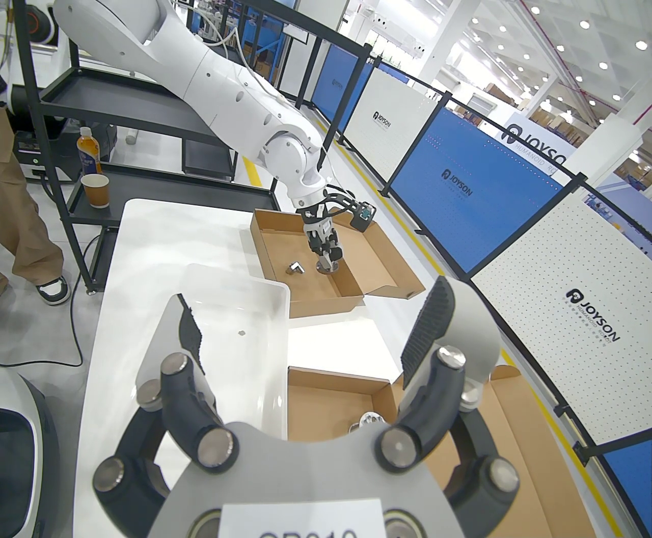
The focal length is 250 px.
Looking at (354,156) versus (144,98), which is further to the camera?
(354,156)

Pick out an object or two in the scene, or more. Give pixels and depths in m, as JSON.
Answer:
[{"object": "black cart", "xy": [153, 179], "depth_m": 0.902}]

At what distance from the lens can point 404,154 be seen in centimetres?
218.2

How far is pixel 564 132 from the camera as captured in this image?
272.0 centimetres

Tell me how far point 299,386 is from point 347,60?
3.727 m

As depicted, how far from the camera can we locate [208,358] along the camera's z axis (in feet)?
1.357

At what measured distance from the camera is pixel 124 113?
565 millimetres

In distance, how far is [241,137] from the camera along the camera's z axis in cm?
39.3

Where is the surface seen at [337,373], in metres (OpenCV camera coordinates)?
(0.026, 0.195, 0.431)

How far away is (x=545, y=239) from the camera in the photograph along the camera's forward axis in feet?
4.485

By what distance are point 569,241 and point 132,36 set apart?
1.895 m

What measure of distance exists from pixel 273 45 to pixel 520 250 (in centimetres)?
367.9

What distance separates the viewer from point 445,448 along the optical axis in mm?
374

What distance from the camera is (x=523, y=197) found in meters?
1.505

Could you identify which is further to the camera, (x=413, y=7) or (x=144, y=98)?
(x=413, y=7)

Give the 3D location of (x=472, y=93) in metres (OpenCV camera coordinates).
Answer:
(2.103, -2.389, 3.210)

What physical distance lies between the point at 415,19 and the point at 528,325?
4602 mm

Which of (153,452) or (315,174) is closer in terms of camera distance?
(153,452)
